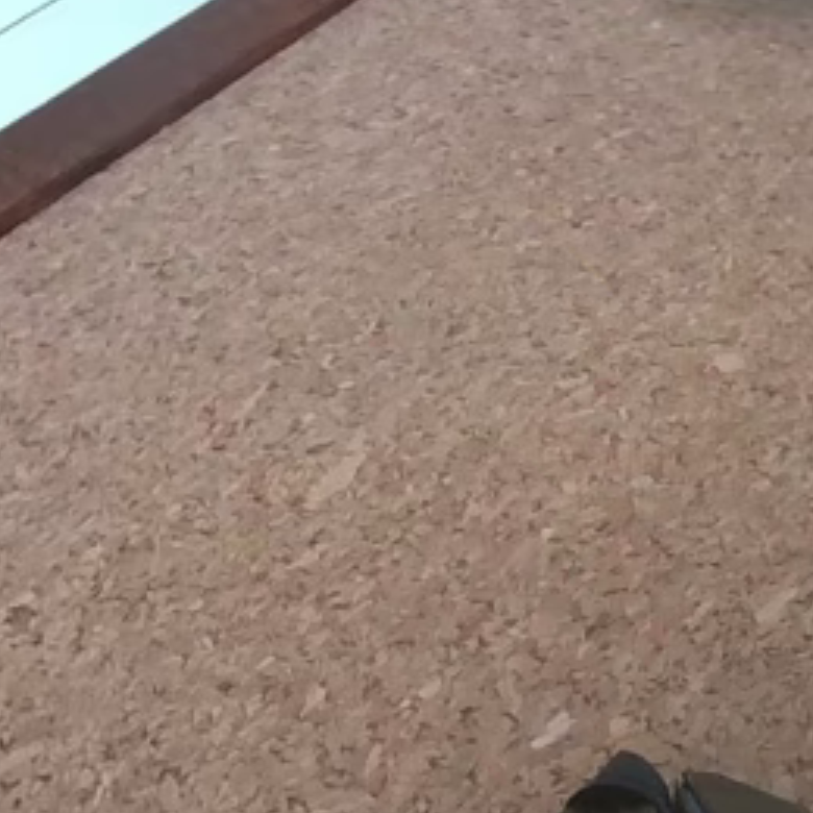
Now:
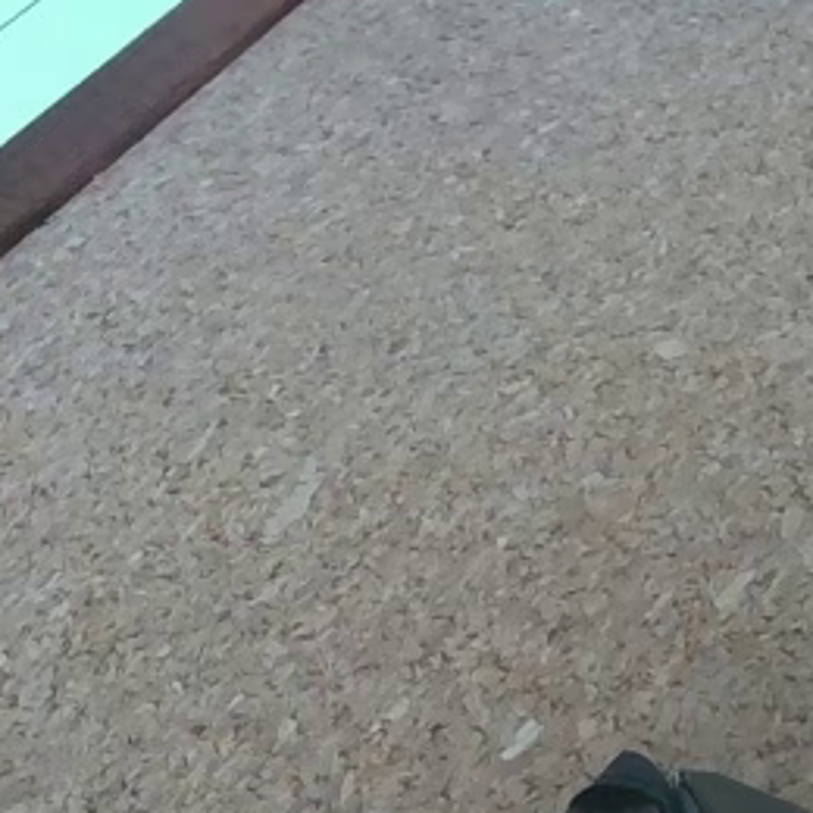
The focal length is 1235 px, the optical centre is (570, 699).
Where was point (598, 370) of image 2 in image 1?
[656, 375]
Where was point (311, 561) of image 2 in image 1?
[352, 532]
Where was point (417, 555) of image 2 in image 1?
[460, 537]
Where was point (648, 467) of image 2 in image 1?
[699, 476]
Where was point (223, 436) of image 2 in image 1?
[273, 398]
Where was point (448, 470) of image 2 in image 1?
[498, 457]
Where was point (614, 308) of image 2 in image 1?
[675, 316]
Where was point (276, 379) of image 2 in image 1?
[331, 349]
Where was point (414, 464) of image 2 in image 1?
[463, 447]
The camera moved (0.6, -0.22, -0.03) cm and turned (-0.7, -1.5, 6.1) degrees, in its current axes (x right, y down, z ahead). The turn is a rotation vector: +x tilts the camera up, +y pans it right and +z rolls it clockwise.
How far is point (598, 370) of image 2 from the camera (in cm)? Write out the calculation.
Match in image 1: (656, 375)
Lens distortion: small
Corrected for the turn = (656, 375) rotated by (0.7, 1.5, -6.1) degrees = (653, 349)
Shift in x = 653 - 598 = 55 px
Pixels from centre = 653 - 570 = 83 px
Depth = (focal length × move right - pixels from centre × move ahead) / shift = (1235 × 0.6 - 83 × (-0.03)) / 55 = (741 - (-2.49)) / 55 = 743.49 / 55 = 13.5 cm
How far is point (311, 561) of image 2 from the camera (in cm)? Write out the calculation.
Match in image 1: (352, 532)
Lens distortion: small
Corrected for the turn = (352, 532) rotated by (0.7, 1.5, -6.1) degrees = (368, 540)
Shift in x = 368 - 311 = 57 px
Pixels from centre = 368 - 570 = -202 px
Depth = (focal length × move right - pixels from centre × move ahead) / shift = (1235 × 0.6 - (-202) × (-0.03)) / 57 = (741 - 6.06) / 57 = 734.94 / 57 = 12.9 cm
